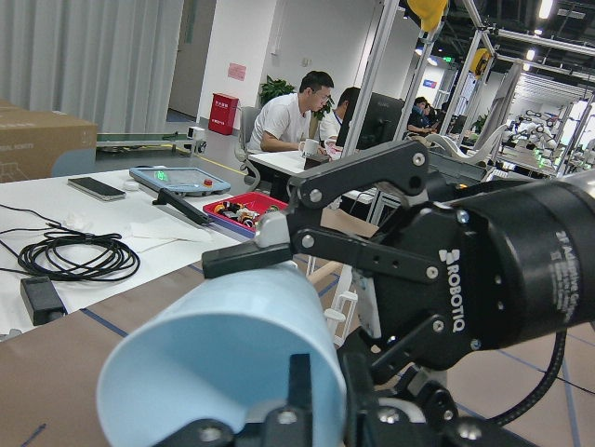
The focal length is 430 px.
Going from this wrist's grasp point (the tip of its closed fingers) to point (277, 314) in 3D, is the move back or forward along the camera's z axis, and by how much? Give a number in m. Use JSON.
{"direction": "back", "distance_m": 0.020}

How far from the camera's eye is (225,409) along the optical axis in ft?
0.573

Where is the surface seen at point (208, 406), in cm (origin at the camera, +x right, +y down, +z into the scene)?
(-3.6, 7.2, 17.2)

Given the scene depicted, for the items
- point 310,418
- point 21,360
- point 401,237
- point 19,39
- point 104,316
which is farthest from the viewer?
point 19,39

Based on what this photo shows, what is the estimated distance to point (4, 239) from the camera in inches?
35.74

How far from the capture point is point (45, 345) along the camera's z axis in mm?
558

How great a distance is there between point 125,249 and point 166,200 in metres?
0.331

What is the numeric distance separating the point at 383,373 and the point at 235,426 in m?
0.067

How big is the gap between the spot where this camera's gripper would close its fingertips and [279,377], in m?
0.026

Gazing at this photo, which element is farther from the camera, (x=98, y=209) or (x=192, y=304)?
(x=98, y=209)

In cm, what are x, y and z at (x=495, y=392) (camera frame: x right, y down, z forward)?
(32.7, 28.0, 72.2)

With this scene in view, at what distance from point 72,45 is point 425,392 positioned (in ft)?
13.349

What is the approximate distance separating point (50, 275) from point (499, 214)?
2.778 ft

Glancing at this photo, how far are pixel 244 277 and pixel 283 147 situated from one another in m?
2.540

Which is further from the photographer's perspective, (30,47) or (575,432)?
(30,47)

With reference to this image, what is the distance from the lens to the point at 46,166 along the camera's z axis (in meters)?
2.786

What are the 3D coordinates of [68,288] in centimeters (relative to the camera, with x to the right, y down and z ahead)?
(-43.6, 11.8, 81.1)

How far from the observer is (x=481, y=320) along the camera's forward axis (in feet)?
0.657

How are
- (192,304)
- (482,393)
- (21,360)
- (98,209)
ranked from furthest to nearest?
(98,209) > (482,393) > (21,360) > (192,304)

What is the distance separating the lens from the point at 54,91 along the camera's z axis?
137.06 inches

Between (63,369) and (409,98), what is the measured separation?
168.1cm

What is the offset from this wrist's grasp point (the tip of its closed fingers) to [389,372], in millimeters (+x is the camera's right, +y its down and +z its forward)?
(27, 8, 31)

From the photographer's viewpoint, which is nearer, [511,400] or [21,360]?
[21,360]

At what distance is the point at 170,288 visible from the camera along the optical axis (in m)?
0.761

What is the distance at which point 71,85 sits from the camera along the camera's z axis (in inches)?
140.82

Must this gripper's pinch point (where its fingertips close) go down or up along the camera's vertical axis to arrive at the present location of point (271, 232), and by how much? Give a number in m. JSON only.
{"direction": "up", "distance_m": 0.055}

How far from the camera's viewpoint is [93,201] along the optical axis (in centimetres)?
120.2
